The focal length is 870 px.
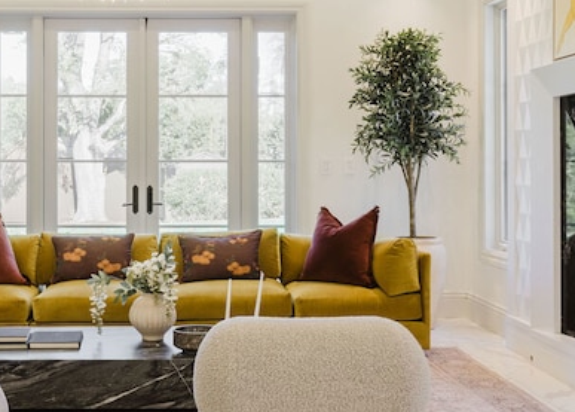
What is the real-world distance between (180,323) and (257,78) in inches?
94.3

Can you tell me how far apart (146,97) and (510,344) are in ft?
9.93

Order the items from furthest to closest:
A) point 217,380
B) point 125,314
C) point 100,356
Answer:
1. point 125,314
2. point 100,356
3. point 217,380

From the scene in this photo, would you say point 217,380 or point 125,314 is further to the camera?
point 125,314

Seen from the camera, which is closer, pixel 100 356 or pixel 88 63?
pixel 100 356

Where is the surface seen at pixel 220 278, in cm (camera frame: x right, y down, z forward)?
(-40, 43, 514)

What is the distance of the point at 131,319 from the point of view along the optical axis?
151 inches

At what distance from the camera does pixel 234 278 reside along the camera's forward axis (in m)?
5.15

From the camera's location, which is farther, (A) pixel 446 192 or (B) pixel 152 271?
(A) pixel 446 192

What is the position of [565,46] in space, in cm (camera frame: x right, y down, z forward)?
(146, -84, 467)

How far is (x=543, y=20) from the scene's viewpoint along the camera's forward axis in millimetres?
4987

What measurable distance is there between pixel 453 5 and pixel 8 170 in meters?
3.50

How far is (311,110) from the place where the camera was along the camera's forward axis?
633cm

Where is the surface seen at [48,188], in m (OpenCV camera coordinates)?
(-1.77, -0.13, 6.33)

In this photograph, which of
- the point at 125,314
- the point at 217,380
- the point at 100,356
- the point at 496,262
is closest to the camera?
the point at 217,380

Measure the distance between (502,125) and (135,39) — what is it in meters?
2.71

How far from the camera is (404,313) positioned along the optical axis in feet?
15.9

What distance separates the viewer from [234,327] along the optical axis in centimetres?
239

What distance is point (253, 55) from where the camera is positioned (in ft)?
21.1

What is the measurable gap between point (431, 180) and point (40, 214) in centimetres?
288

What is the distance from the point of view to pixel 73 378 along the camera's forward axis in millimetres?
3565

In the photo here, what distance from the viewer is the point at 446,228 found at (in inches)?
255

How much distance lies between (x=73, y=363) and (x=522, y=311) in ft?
9.31
